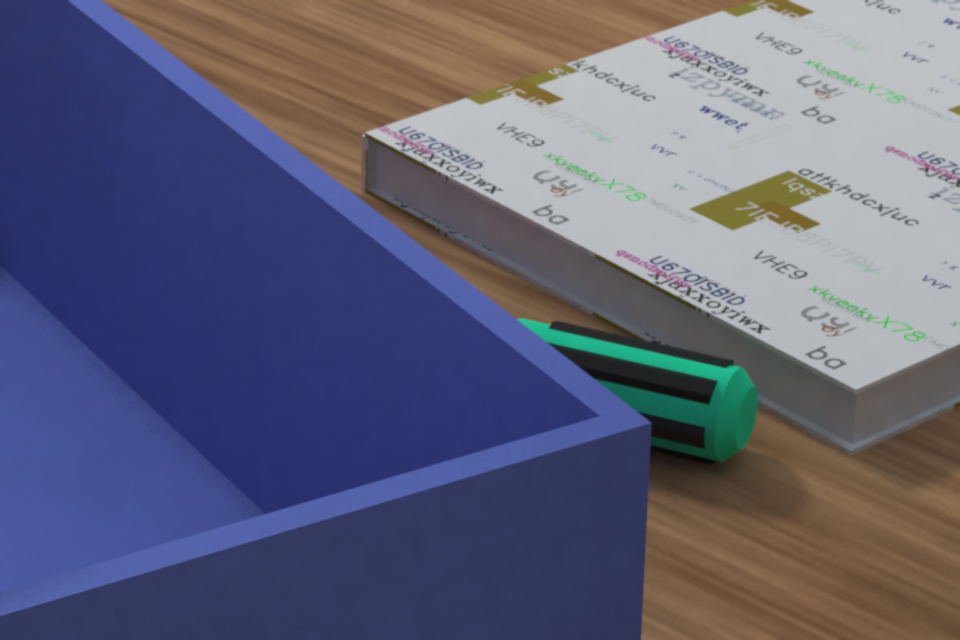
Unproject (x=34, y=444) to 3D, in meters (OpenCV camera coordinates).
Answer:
(-0.083, 0.023, 0.656)

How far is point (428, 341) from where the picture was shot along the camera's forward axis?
0.56 m

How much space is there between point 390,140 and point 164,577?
0.28m

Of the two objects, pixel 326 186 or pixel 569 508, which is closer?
pixel 569 508

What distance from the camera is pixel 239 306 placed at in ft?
2.05

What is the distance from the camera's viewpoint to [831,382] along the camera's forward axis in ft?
2.18

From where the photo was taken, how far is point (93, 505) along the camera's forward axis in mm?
637

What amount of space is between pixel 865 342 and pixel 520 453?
175mm

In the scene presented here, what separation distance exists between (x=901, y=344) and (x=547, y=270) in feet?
0.27

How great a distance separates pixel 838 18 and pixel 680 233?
0.391 feet

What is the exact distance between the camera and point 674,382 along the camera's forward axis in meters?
0.65

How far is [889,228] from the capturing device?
717mm

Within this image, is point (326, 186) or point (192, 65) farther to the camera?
point (192, 65)

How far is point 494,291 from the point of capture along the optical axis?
0.72m

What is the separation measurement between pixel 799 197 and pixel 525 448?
0.744 ft

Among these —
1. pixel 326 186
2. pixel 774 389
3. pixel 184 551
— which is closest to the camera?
pixel 184 551

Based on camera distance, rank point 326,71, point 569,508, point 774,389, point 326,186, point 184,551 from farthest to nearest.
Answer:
1. point 326,71
2. point 774,389
3. point 326,186
4. point 569,508
5. point 184,551

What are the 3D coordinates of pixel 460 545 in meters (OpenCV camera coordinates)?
(-0.003, 0.033, 0.512)

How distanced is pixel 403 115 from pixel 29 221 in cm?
12.2

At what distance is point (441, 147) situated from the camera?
0.75 meters

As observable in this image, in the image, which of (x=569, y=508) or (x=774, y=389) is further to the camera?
(x=774, y=389)

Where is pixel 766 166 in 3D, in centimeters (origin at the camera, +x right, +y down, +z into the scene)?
(6.0, -3.2, 74.2)

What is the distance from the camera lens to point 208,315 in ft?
2.09
